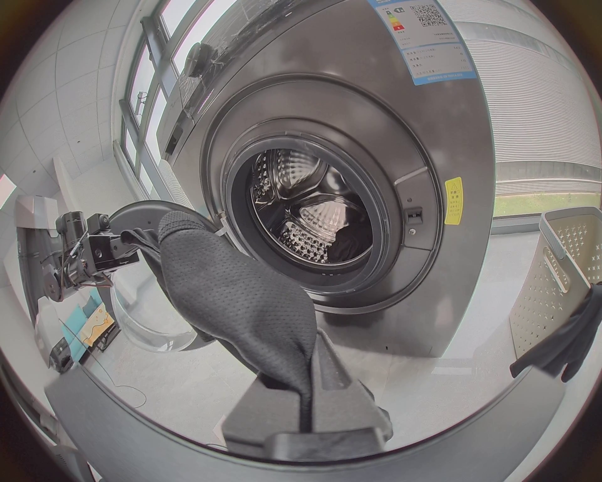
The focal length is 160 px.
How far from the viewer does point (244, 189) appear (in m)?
0.339

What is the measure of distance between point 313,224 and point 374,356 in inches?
20.33

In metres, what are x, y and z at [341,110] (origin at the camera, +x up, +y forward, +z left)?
(0.137, 0.141, -0.043)

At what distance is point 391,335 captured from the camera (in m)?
0.328

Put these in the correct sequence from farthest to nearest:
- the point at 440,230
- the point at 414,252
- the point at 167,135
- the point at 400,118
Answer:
the point at 167,135, the point at 414,252, the point at 440,230, the point at 400,118

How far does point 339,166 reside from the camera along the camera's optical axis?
0.179 meters

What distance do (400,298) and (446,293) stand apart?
79mm

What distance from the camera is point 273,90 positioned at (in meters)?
0.151

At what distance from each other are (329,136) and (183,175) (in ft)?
1.205

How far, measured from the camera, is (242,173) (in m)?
0.281

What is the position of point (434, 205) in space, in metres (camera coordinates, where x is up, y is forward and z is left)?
(0.039, 0.149, -0.149)

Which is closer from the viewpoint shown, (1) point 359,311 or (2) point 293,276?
(1) point 359,311

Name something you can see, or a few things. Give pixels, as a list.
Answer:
- mesh cloth (237, 296)

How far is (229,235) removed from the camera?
39.8cm

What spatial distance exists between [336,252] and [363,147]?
1.017ft

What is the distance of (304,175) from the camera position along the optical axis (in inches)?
20.54

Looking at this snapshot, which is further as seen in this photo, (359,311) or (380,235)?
(359,311)

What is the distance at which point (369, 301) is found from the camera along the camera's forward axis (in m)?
0.295
